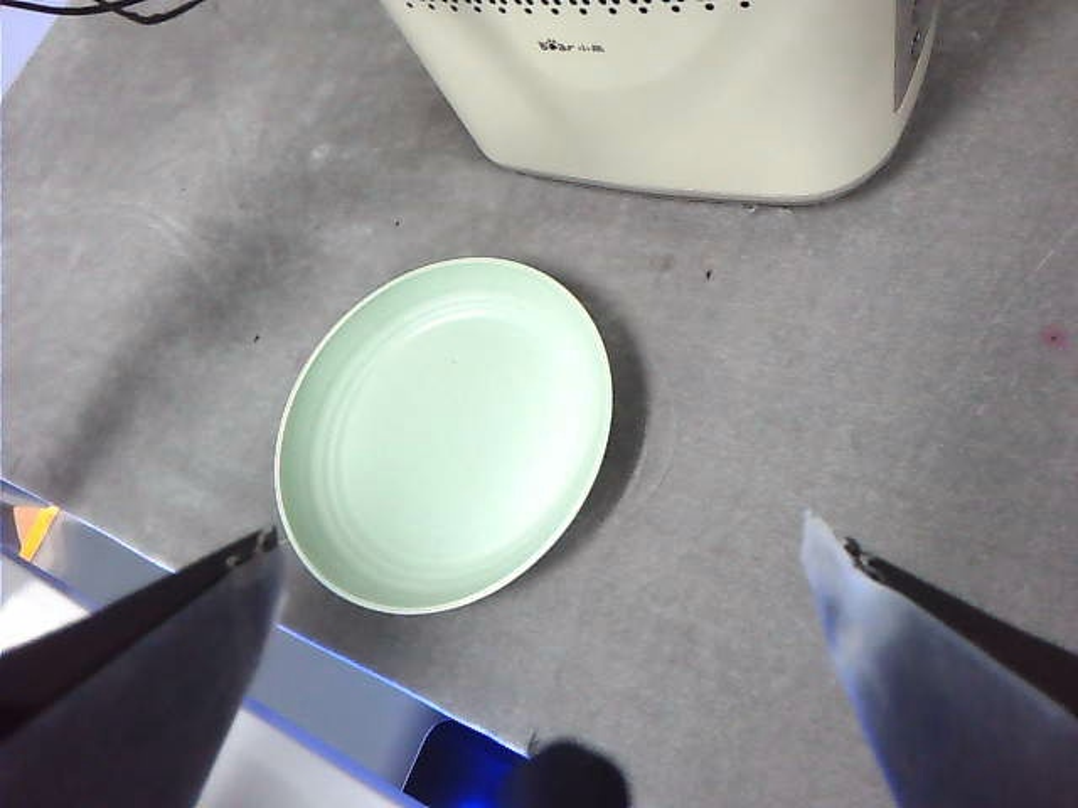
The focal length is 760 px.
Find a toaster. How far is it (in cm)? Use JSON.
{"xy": [777, 101], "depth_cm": 32.0}
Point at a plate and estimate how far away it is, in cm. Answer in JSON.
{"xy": [443, 433], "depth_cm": 41.8}
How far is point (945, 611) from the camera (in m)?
0.101
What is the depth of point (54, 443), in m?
0.538
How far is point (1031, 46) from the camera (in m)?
0.384
